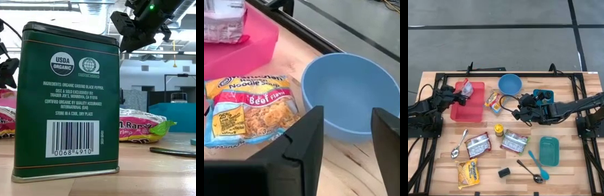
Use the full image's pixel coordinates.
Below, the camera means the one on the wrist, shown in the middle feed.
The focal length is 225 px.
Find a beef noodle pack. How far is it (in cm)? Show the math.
Pixel: (248, 108)
Edge pixels: (207, 114), (297, 105)
Size in the image = sqrt((297 - 207)^2 + (114 - 105)^2) = 90 px
Physical size: about 11.3 cm
Distance = focal length * physical size / size in the image = 225 * 11.3 / 90 = 28.2 cm
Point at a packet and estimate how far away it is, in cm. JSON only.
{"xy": [205, 12], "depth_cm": 36.1}
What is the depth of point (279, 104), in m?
0.302
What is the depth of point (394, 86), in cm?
34.7
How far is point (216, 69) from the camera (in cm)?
31.9
